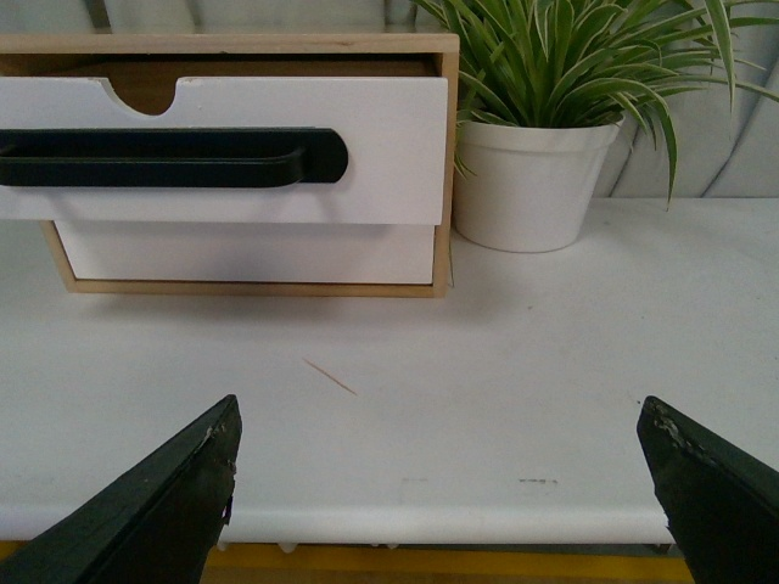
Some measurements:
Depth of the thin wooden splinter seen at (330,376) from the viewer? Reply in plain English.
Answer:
34.7 centimeters from the camera.
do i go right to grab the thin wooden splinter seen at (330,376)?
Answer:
no
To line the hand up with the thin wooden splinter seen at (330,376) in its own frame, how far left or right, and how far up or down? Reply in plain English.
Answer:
You'd move 5.1 centimeters left and 15.2 centimeters down.
